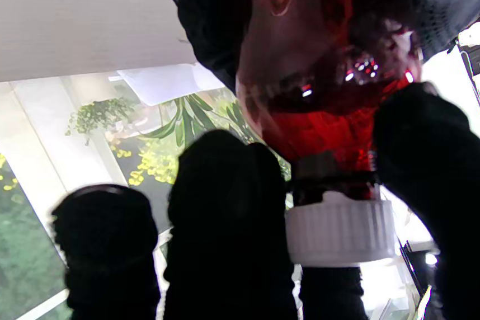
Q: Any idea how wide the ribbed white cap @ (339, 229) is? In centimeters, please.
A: 2.0 cm
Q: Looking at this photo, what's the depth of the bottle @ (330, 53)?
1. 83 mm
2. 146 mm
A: 1
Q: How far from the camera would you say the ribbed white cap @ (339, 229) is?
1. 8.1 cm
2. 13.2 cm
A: 1
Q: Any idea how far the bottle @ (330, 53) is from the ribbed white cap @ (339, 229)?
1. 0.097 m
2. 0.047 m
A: 2
